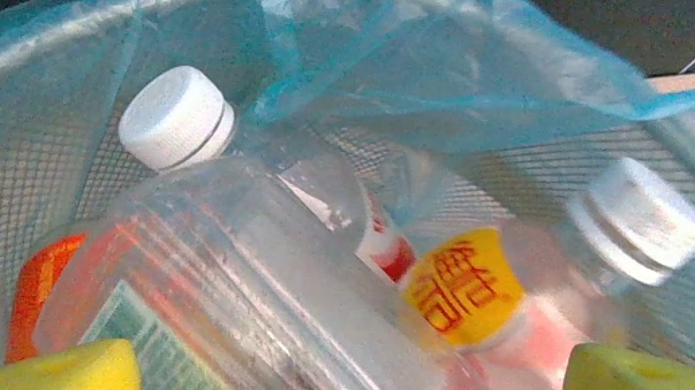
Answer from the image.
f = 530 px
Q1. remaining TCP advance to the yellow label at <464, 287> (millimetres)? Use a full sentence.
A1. The forward offset of the yellow label at <464, 287> from the gripper's fingertips along the approach axis is 52mm.

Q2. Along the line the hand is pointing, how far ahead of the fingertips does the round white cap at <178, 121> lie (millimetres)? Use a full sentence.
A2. Measured along the approach axis, the fingertips are short of the round white cap at <178, 121> by 76mm.

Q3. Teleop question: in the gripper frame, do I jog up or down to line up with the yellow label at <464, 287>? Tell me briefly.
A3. The gripper should go down.

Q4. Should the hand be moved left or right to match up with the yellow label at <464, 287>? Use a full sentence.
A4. The side of the gripper that the yellow label at <464, 287> is on is the right.

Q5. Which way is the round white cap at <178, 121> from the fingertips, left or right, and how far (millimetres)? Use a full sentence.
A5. The lateral move that lines the hand up with the round white cap at <178, 121> is 51mm to the left.

